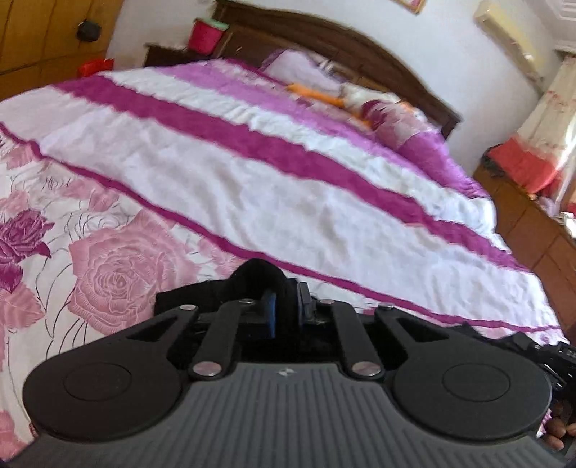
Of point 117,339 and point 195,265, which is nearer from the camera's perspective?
point 117,339

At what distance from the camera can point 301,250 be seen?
29.4 cm

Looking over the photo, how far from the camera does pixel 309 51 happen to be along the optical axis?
1.647m

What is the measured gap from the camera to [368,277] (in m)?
0.301

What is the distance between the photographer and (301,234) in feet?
1.029

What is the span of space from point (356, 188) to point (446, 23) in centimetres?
214.3

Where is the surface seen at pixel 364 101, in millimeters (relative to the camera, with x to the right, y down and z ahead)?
(409, -654, 1278)

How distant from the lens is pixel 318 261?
291mm

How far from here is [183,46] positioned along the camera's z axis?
5.100 ft

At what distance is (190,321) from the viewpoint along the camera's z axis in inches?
3.30

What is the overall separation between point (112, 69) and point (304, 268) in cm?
252.3

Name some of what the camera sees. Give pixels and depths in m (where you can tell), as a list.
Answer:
- bedspread [252,202]: 0.322 m
- dark wooden headboard [360,50]: 1.634 m
- red bin [205,36]: 1.460 m
- small black garment [252,275]
- dresser [533,223]

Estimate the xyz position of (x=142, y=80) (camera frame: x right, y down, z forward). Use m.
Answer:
(-0.432, -0.433, 0.631)

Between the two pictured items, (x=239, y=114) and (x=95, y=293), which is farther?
(x=239, y=114)

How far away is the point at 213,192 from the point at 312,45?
185.9cm

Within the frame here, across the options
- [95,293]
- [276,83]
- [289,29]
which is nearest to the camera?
[95,293]

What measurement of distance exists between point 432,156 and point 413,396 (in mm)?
1089

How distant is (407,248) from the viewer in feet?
1.264
